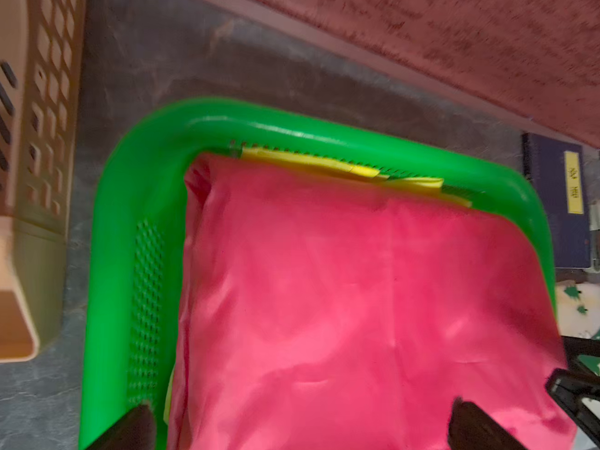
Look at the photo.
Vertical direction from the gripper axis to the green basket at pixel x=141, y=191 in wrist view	up
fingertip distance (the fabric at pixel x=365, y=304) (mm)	125
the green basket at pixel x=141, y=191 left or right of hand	left
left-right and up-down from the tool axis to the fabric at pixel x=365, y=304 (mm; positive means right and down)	[43, 43]
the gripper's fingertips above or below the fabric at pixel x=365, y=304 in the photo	below
